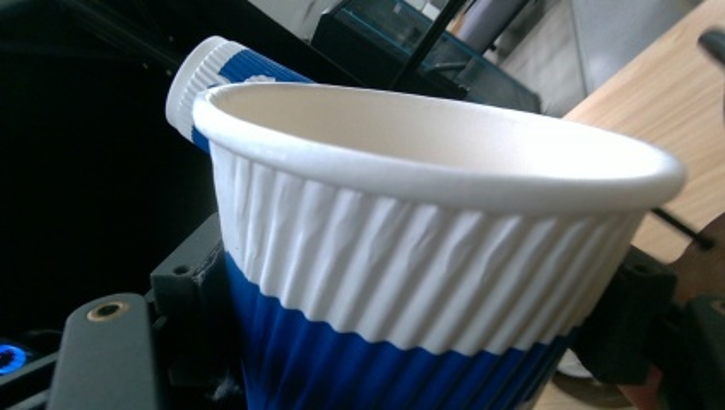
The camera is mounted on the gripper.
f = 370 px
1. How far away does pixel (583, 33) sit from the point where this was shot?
2.049 meters
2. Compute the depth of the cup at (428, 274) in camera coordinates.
0.050 meters
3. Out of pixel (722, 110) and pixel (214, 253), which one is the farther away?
pixel (722, 110)
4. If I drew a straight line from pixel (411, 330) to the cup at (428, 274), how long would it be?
0.010 meters
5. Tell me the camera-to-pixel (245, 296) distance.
0.065 meters
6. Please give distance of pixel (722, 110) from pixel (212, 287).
0.349 meters
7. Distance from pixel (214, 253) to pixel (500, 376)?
0.057 meters
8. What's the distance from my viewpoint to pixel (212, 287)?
0.071 meters
